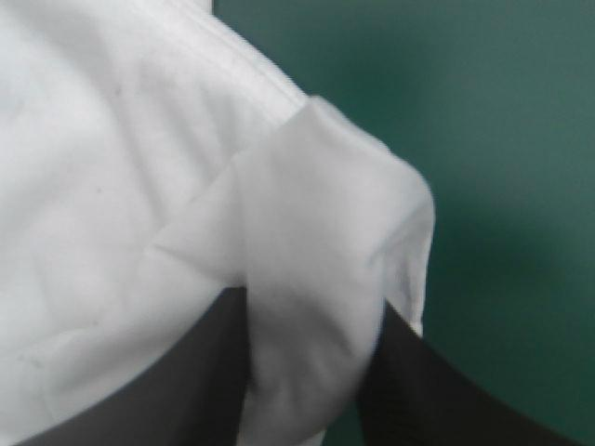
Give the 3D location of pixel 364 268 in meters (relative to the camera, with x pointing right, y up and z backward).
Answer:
(0.014, -0.014, -0.097)

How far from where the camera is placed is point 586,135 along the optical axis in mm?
105

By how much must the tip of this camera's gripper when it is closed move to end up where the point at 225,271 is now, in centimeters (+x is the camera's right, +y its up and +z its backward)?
(-2.1, 1.3, -0.1)

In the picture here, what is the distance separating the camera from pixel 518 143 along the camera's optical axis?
0.107m

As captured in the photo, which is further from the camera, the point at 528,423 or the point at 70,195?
the point at 70,195

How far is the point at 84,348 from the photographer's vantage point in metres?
0.131

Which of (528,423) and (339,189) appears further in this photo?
(339,189)

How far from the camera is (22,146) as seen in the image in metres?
0.121

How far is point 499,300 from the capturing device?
119 mm

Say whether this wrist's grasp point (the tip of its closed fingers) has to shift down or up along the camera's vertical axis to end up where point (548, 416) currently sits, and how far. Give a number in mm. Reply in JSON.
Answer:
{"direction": "down", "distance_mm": 27}

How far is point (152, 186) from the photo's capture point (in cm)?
12.6

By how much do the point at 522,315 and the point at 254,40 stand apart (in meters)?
0.097

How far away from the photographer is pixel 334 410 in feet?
0.384

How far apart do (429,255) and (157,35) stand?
0.087m

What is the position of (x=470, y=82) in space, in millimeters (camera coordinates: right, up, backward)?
(39, 27, -105)

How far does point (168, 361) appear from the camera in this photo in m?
0.083

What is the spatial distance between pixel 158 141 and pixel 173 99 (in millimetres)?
12

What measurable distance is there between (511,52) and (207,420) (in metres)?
0.096

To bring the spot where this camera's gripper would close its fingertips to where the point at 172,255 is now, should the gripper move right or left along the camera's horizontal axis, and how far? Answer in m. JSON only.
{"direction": "left", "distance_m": 0.036}

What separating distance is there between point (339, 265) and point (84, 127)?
0.077 m

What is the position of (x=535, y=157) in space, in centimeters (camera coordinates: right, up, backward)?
(5.5, 1.0, -10.7)

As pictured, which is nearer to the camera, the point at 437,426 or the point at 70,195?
the point at 437,426

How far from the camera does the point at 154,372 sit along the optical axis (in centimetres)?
8.0

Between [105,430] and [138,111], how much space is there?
3.20 inches

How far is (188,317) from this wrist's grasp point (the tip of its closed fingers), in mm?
32
